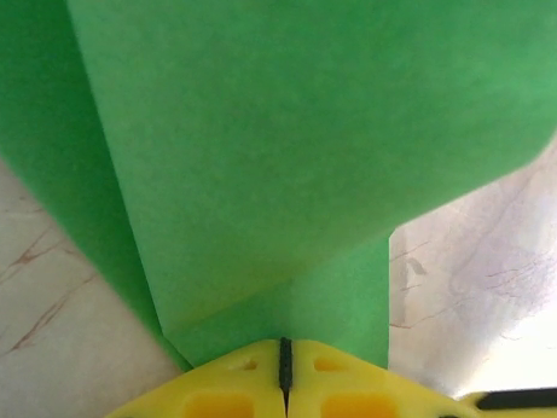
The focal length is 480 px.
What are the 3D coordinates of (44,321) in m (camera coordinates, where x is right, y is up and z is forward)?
(-0.032, -0.015, 0.065)

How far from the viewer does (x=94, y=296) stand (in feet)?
0.22

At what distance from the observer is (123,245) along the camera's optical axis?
0.07 m

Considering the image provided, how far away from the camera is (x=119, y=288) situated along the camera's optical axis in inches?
2.77

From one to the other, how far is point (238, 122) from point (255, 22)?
0.01 m

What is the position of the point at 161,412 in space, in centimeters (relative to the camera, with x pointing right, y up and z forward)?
(-1.6, -2.8, 6.7)

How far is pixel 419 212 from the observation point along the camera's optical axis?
0.11 m

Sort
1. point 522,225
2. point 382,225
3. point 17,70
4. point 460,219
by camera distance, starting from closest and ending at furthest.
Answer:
point 17,70 < point 382,225 < point 460,219 < point 522,225

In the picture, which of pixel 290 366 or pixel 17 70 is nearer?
pixel 17 70

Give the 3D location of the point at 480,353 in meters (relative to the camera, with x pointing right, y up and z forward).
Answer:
(0.066, -0.047, 0.156)

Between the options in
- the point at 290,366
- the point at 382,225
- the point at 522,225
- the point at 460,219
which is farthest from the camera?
the point at 522,225

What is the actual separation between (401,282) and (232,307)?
1.90 inches

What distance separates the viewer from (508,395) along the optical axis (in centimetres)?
11.3

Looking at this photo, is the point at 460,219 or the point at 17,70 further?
the point at 460,219

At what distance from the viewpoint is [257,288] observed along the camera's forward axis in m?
0.09

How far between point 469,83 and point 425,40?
21mm

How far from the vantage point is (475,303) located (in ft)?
0.47

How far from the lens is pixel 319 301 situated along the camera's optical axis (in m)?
0.10

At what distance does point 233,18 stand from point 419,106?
4.9 cm

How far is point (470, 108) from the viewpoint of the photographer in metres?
0.11

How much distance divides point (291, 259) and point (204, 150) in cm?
2.9

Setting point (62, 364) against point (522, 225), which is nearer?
point (62, 364)

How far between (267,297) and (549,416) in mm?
69
